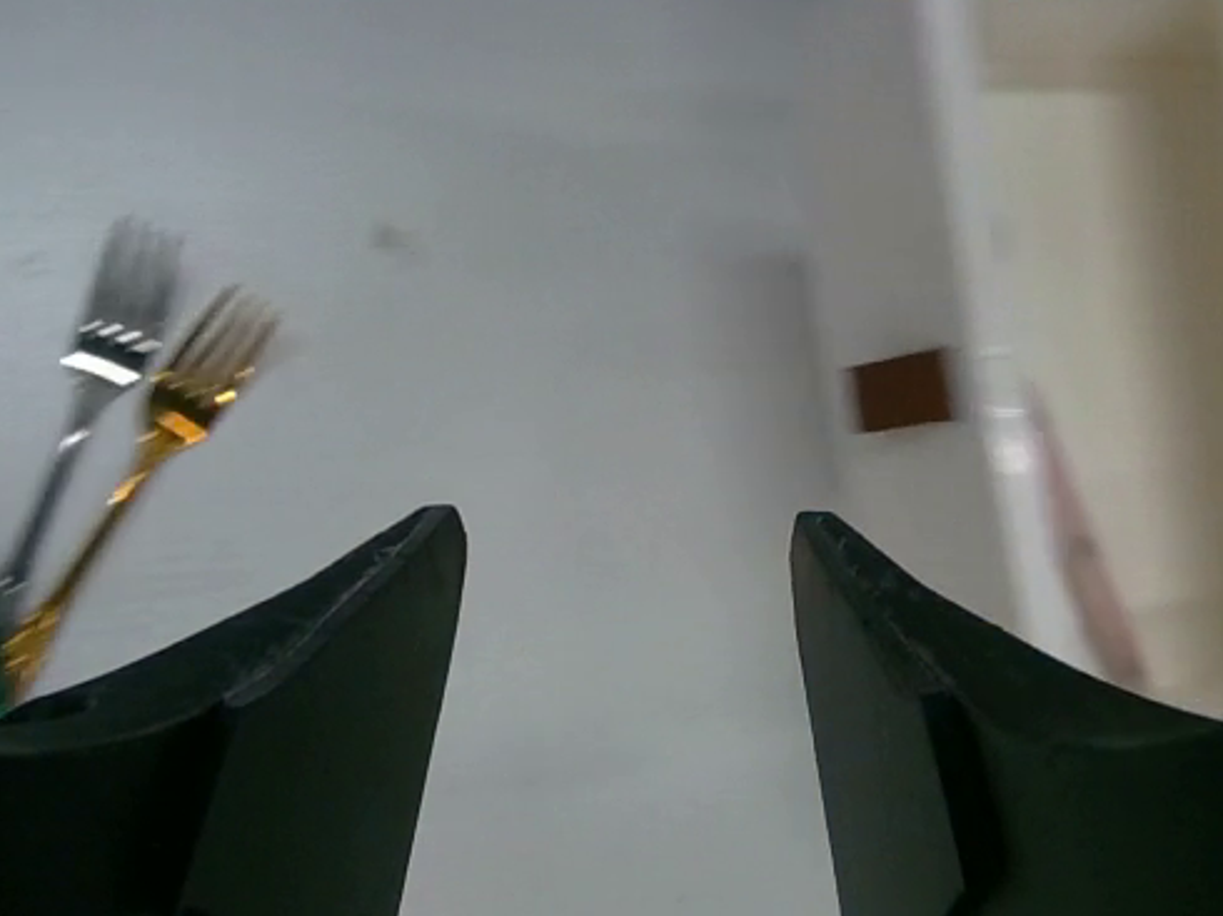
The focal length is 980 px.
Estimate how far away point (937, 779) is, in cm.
7.4
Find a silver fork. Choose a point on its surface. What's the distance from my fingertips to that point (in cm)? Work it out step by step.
Where the fingertips would meet: pixel (628, 529), depth ≈ 14.9 cm
Silver fork: pixel (116, 340), depth ≈ 36.8 cm
Ahead = object depth - fingertip depth = 36.8 - 14.9 = 21.9 cm
Right of the fingertips ≈ -20.3 cm
Down from the fingertips ≈ -4.6 cm
Straight-line distance = √(ahead² + right² + down²) = √(21.9² + (-20.3)² + (-4.6)²) = 30.2 cm
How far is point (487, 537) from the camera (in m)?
0.415
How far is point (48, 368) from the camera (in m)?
0.359
